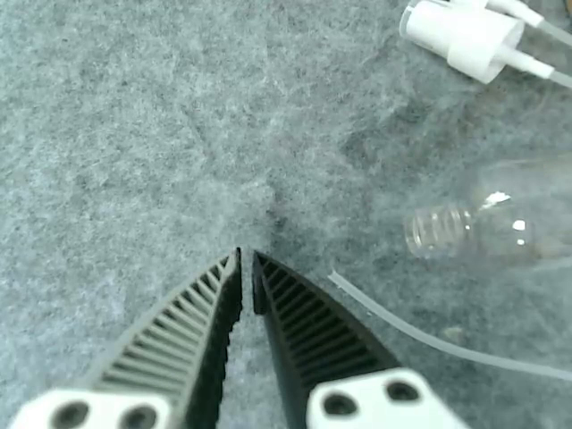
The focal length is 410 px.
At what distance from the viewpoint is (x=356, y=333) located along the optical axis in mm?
94

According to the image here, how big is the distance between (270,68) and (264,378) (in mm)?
128

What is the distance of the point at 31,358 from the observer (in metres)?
0.17

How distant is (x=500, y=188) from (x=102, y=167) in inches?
6.43

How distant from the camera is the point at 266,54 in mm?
171

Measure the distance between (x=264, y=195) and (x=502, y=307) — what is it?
10.7cm

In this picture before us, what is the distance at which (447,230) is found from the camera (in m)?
0.17

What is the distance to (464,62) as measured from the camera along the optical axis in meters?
0.16

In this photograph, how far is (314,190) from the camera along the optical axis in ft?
0.56

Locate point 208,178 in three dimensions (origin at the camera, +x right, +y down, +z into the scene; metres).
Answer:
(-0.029, -0.014, 0.172)

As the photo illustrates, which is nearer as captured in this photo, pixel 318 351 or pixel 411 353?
pixel 318 351

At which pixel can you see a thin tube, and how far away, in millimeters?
[429,339], 167 millimeters

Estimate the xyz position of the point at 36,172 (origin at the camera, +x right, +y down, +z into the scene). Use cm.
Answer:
(-10.1, -1.6, 17.2)

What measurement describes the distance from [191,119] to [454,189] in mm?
113

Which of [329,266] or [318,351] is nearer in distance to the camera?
[318,351]

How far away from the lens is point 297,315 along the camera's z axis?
0.10 metres

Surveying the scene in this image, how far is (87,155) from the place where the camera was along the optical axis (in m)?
0.17
